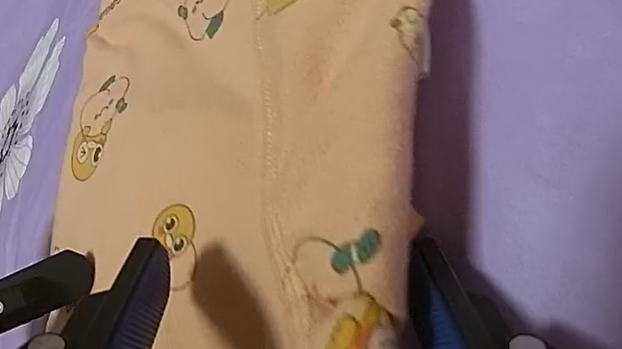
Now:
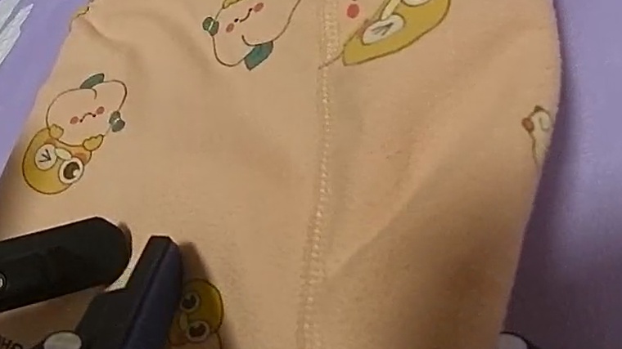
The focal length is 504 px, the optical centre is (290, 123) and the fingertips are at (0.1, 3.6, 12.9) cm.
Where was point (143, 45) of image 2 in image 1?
[137, 42]
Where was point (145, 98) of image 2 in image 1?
[141, 83]
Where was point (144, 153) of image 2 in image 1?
[144, 123]
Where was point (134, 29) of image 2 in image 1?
[130, 31]
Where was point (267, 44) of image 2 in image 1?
[219, 15]
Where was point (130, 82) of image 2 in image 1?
[131, 74]
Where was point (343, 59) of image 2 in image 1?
[268, 12]
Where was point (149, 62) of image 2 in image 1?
[142, 54]
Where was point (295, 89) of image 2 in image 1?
[240, 44]
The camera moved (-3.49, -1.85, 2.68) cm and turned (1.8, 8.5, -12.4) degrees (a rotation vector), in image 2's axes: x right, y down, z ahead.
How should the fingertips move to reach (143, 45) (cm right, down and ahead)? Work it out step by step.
In image 1: (137, 42)
Lens distortion: small
Corrected for the turn = (137, 42) rotated by (-1.8, -8.5, 12.4) degrees = (74, 13)
Disparity in x = 74 − 143 = -69 px
Pixels from centre = 74 − 290 = -216 px
Depth = (focal length × move right − pixels from centre × move ahead) ÷ disparity = (504 × (-3.49) − (-216) × 2.68) ÷ (-69) = (-1758.96 − (-578.88)) ÷ (-69) = -1180.08 ÷ (-69) = 17.1 cm
Right of the camera ≈ -5.2 cm
Down from the camera ≈ -2.8 cm
From the fingertips = (right, down, depth) − fingertips = (-5.2, -2.8, 17.1) − (0.1, 3.6, 12.9) = (-5.3, -6.4, 4.2) cm
Between the fingers? no
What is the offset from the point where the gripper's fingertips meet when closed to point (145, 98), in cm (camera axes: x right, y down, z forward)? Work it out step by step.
In image 1: (141, 83)
Lens distortion: small
Corrected for the turn = (141, 83) rotated by (-1.8, -8.5, 12.4) degrees = (68, 56)
Disparity in x = 68 − 145 = -77 px
Pixels from centre = 68 − 290 = -222 px
Depth = (focal length × move right − pixels from centre × move ahead) ÷ disparity = (504 × (-3.49) − (-222) × 2.68) ÷ (-77) = (-1758.96 − (-594.96)) ÷ (-77) = -1164 ÷ (-77) = 15.1 cm
Right of the camera ≈ -4.5 cm
Down from the camera ≈ -0.8 cm
From the fingertips = (right, down, depth) − fingertips = (-4.5, -0.8, 15.1) − (0.1, 3.6, 12.9) = (-4.6, -4.4, 2.2) cm
Between the fingers? no
